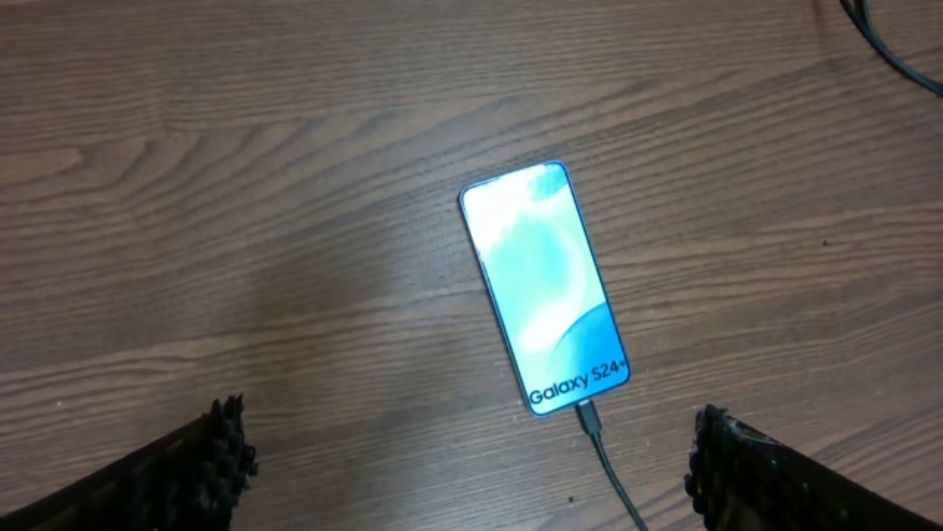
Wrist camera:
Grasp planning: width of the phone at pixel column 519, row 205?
around 7.4 cm

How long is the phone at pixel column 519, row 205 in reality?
around 15.7 cm

